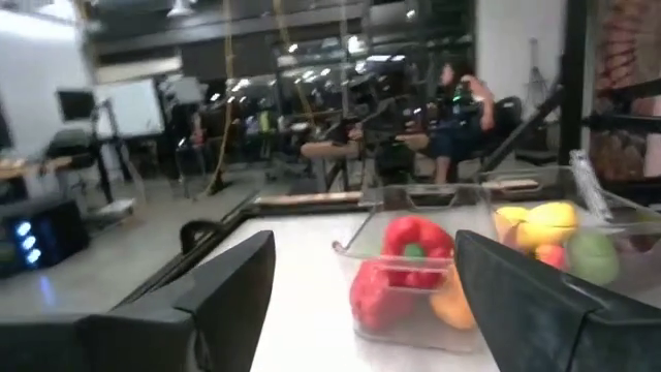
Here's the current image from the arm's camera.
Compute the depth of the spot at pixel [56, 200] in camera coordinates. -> 2.93 meters.
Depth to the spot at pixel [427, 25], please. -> 4.23 meters.
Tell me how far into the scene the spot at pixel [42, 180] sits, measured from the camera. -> 3.15 meters.
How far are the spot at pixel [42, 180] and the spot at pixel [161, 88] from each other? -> 1.90 meters.
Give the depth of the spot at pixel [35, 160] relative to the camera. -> 2.95 meters.
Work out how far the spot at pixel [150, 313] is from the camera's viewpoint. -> 0.06 meters.
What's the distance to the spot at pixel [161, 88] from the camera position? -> 4.49 meters.
